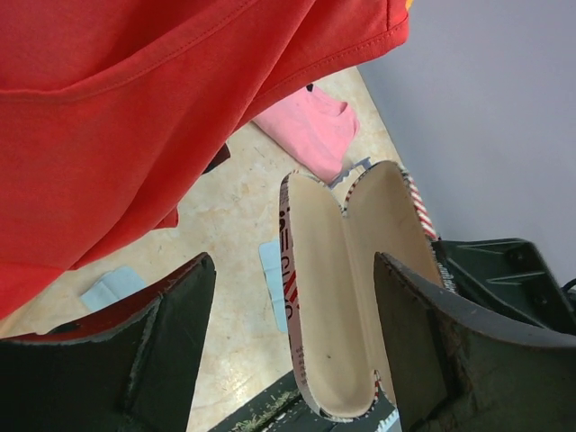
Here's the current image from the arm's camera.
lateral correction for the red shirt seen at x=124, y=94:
Left 3.3 in.
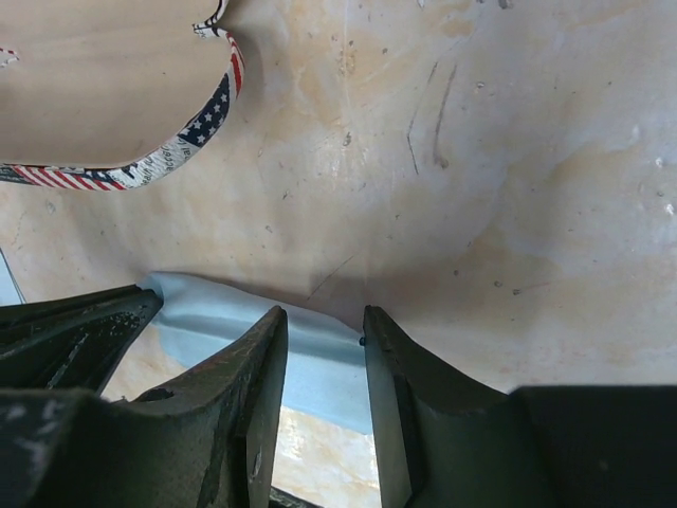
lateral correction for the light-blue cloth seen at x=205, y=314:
Left 2.3 in.
